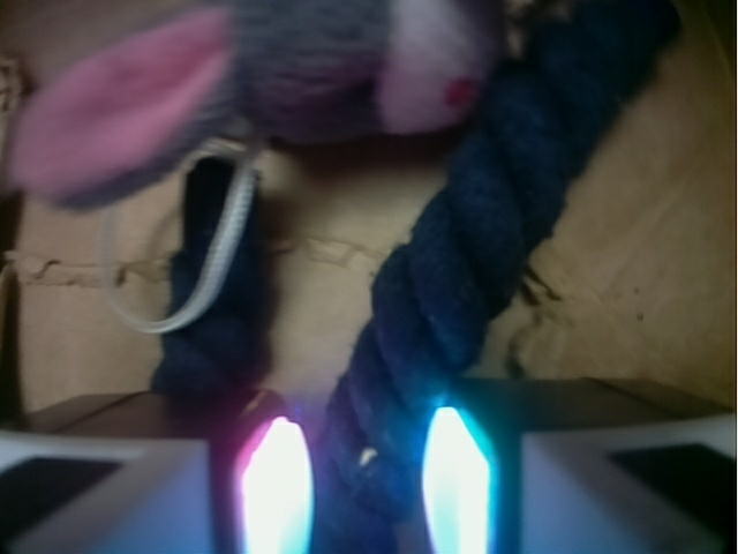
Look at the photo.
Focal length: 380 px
What's the camera depth reading for point [547, 322]? (in millimeters)
About 70 mm

What is the distance between point [149, 193] and point [96, 352], measured point to point? (in millimeters)
About 32 mm

How much distance separates the camera from point [96, 352]? (in millimeters)
About 71 mm

So how far is point [547, 322] from point [138, 374]? (in millimeters)
About 78 mm

Please report the distance between the lens and point [22, 43]. (in millimeters)
About 72 mm

Say the depth of point [618, 125]. (in millimeters)
About 68 mm

What's the range from the camera to point [702, 301]? (in millimeters)
About 68 mm

